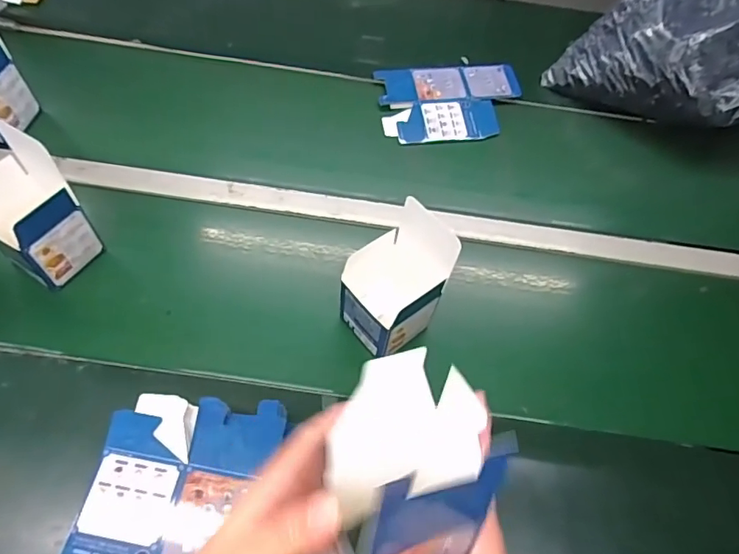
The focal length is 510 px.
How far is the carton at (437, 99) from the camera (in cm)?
83.2
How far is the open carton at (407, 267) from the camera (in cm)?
57.8
